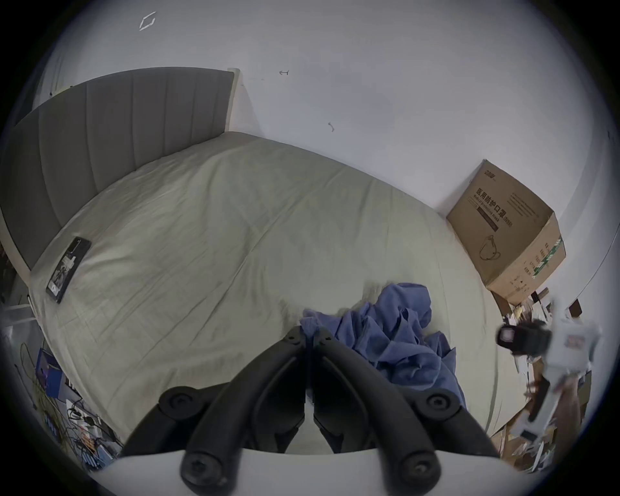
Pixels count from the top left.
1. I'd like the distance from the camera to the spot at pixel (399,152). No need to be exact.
846 mm
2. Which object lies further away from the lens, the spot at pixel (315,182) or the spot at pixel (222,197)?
The spot at pixel (315,182)
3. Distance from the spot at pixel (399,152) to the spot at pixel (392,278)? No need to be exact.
806 mm
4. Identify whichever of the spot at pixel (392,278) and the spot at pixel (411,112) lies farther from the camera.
The spot at pixel (411,112)
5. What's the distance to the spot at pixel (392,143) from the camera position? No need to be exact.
825 mm
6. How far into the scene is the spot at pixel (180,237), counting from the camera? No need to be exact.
294 mm
